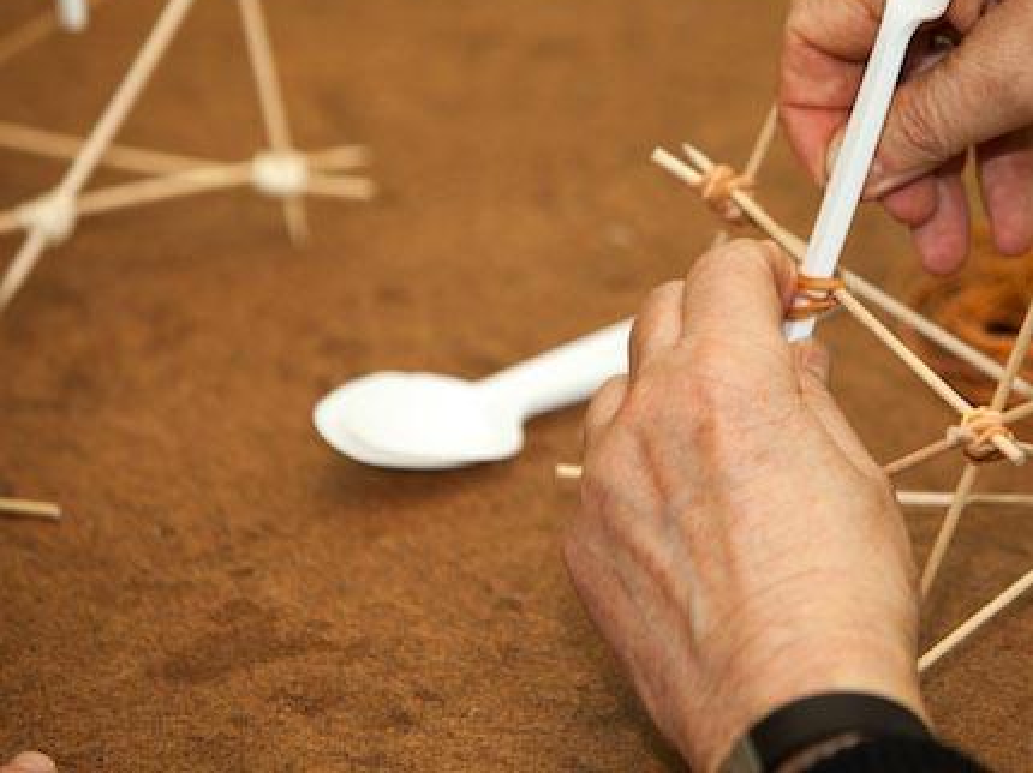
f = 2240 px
Question: Distance of the white plastic spoon at pixel 464,406 relative to the wooden skewer at pixel 1012,498? Round it. Spell it out.
Answer: sixteen centimetres

Question: So how far away from us is the white plastic spoon at pixel 464,406 in this picture? Round it. Spell it out.
Answer: sixty-two centimetres

Question: What distance is the wooden skewer at pixel 1012,498 from the camera at? Round it. Spell it out.
Answer: fifty-six centimetres

Question: How far is the spot at 974,632 located from the spot at 356,284? Round it. Spell it out.
Answer: twenty-five centimetres

Question: Tell me how far it is between the spot at 63,82 and the spot at 618,584. Round it. Spell it out.
Answer: forty-two centimetres

